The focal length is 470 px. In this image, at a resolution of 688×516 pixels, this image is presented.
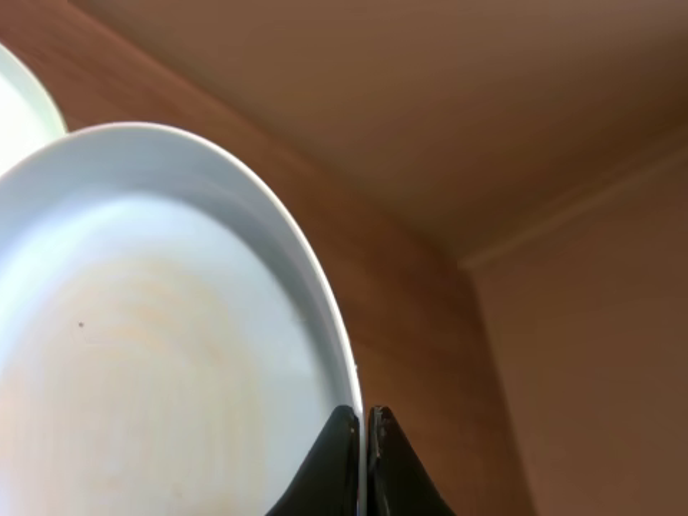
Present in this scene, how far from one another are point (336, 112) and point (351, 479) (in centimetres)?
55.9

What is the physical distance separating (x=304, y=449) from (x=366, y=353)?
42.6cm

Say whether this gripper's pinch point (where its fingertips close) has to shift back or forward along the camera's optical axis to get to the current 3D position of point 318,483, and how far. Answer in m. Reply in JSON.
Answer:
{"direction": "back", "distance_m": 0.032}

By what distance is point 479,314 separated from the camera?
0.807m

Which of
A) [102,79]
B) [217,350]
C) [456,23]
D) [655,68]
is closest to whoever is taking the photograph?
[217,350]

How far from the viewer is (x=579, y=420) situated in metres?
0.651

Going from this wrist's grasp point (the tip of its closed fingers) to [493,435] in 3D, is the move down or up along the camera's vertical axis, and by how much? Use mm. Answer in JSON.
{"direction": "down", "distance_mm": 220}

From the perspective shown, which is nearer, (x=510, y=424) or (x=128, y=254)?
(x=128, y=254)

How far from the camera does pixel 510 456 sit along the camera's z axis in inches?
26.23

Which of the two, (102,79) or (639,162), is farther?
(639,162)

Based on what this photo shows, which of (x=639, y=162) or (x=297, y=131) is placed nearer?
(x=297, y=131)

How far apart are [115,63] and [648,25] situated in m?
0.578

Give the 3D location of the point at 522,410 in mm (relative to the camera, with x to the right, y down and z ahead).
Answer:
(277, 236, 708)

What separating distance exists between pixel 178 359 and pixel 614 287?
2.345 ft

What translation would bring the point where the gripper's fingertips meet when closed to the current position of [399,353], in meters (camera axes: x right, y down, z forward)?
(0.066, 0.084, 0.484)

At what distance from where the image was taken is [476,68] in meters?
0.546

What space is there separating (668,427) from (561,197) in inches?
14.42

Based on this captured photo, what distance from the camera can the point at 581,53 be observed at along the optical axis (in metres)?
0.539

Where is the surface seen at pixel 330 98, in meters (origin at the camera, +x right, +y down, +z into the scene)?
(-0.016, -0.194, 0.566)

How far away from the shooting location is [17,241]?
0.441 feet

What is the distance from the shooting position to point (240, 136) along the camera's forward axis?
1.793 feet

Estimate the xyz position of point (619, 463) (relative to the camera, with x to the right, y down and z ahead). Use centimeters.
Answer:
(36.9, 27.5, 60.4)

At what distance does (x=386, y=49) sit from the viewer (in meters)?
0.519

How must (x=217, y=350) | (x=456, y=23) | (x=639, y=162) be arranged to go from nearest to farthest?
(x=217, y=350), (x=456, y=23), (x=639, y=162)

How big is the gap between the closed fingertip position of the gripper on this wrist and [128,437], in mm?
67

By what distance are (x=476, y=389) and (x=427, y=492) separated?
67.1 cm

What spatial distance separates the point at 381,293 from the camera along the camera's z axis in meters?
0.615
